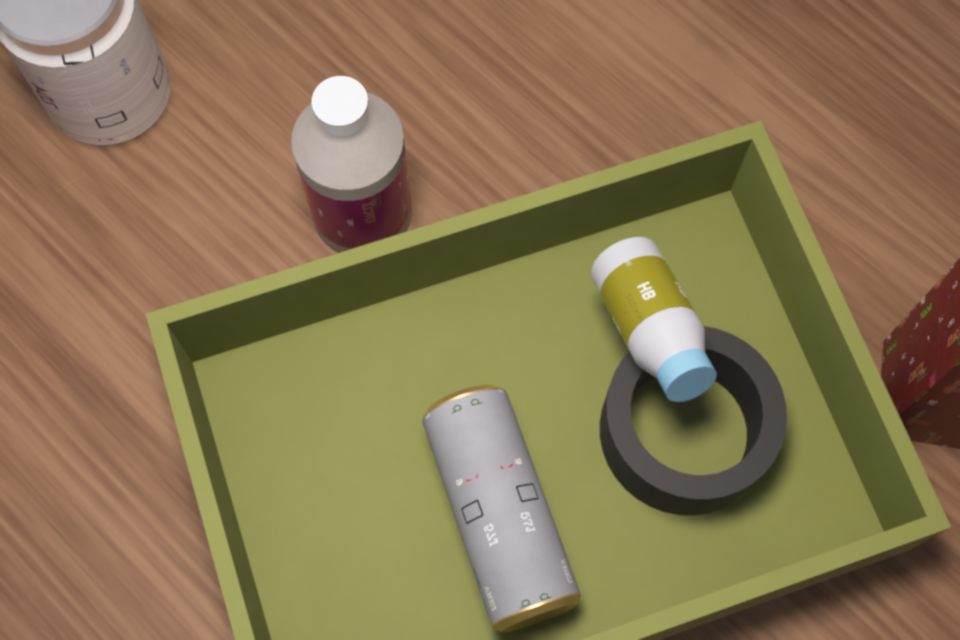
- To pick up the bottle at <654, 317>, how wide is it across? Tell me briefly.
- Maybe 1.6 inches.
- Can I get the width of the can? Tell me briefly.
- Maybe 2.0 inches.
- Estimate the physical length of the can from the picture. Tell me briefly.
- It comes to about 5.4 inches.
